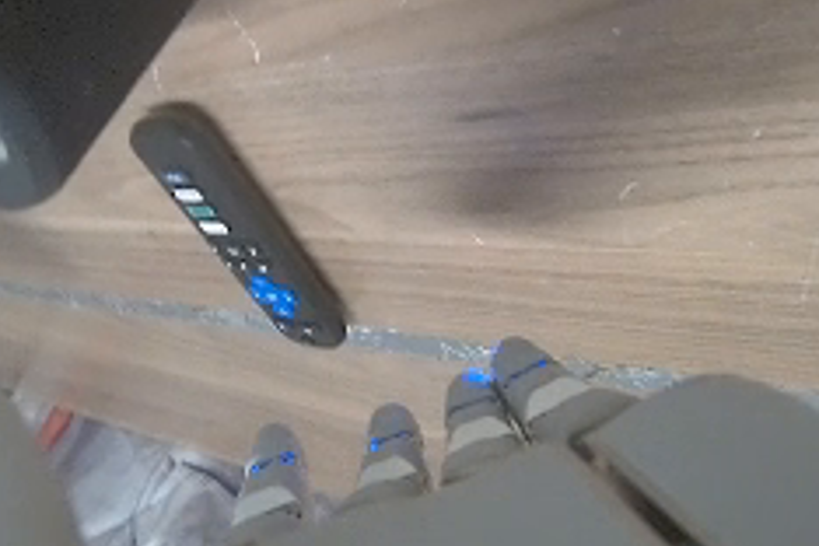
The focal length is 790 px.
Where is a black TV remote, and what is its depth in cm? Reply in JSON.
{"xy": [183, 148], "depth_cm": 30.5}
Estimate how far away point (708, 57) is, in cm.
19.3
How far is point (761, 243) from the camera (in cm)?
23.1
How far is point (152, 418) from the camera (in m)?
0.756
